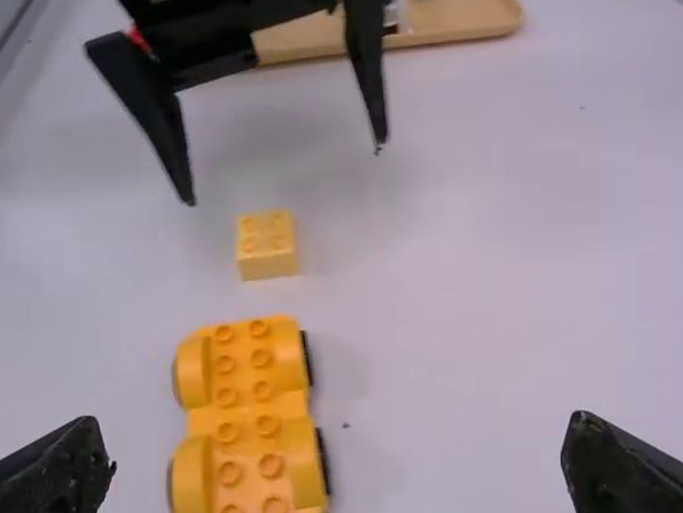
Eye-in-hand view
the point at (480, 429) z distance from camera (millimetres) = 210
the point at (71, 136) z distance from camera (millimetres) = 371
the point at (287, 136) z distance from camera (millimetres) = 359
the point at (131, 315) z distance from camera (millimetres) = 257
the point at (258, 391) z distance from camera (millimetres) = 203
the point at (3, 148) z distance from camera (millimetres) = 365
